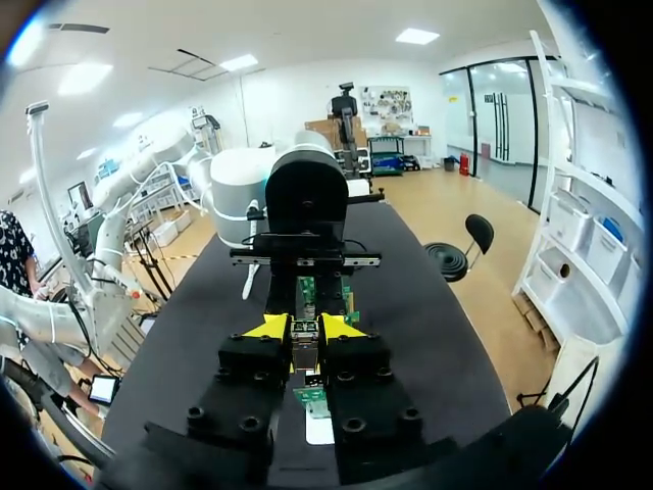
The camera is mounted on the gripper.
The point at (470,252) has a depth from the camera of one hundred forty-seven centimetres.
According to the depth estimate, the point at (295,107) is three hundred thirty-two centimetres from the camera.
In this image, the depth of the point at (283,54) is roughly two hundred seventy-eight centimetres.
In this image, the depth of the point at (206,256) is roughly sixty-four centimetres.
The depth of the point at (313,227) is twenty centimetres.
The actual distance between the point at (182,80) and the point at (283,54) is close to one hundred ninety-five centimetres.
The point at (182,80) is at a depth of two hundred sixty-five centimetres.
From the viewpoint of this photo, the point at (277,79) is three hundred four centimetres away.
